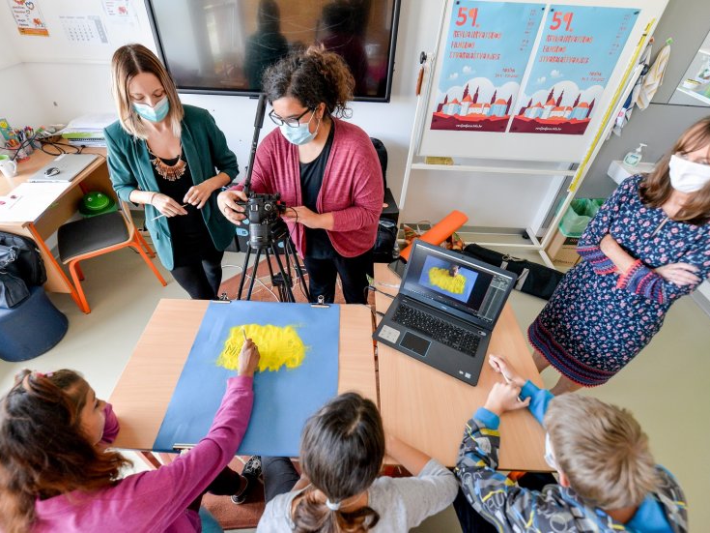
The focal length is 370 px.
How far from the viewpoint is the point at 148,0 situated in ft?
6.83

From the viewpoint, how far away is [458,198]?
3082 mm

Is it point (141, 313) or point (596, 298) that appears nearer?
point (596, 298)

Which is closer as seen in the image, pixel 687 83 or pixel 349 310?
pixel 349 310

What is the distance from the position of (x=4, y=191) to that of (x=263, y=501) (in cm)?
224

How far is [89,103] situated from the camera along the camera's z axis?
2638 mm

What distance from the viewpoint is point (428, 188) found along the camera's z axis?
301 cm

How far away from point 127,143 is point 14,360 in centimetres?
161

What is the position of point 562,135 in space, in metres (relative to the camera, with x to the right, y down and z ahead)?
(1.38, -0.87, 2.46)

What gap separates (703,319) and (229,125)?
11.9ft

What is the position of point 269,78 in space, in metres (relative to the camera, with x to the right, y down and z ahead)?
(-0.28, -0.61, 1.19)

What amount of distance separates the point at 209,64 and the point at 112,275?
162cm

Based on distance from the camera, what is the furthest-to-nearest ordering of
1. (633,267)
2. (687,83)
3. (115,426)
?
(687,83), (633,267), (115,426)

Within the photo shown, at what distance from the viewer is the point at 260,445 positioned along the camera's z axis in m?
1.02

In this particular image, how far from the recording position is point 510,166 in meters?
2.88

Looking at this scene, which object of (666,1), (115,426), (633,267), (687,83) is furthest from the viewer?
(687,83)

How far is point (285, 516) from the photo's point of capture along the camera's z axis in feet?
2.85

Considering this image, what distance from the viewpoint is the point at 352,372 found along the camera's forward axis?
1.21 m

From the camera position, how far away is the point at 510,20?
204 centimetres

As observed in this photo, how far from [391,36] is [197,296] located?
188 cm

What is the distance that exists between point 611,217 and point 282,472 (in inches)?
58.0

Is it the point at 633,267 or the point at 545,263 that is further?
the point at 545,263

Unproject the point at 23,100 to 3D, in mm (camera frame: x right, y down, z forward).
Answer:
(-2282, -1144, 2490)
